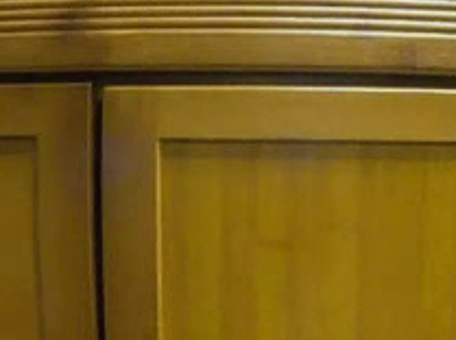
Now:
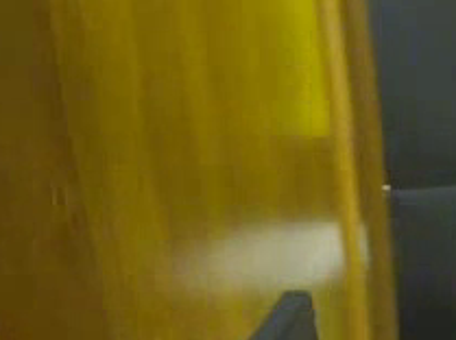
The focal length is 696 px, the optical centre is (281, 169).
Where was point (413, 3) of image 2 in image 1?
hidden
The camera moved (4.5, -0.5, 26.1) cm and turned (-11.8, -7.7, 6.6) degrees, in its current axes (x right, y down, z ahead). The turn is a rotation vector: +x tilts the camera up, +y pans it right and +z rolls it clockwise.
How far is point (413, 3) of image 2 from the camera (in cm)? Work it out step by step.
In image 1: hidden, so can't triangulate
Depth by eye ≈ 85.5 cm
